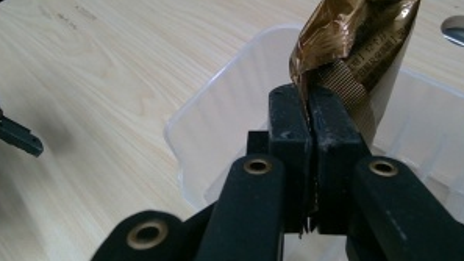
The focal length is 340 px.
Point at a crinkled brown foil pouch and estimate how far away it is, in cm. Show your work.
Position in the image: (349, 50)
Endpoints: (313, 14), (405, 46)
Apparent span = sqrt((405 - 313)^2 + (46 - 14)^2) = 97 px
True span ≈ 2.9 cm
Distance from the camera = focal length * true span / apparent span = 340 * 2.9 / 97 = 10.2 cm
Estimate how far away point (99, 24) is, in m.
0.441
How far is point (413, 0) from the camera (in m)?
0.098
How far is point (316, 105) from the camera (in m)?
0.093
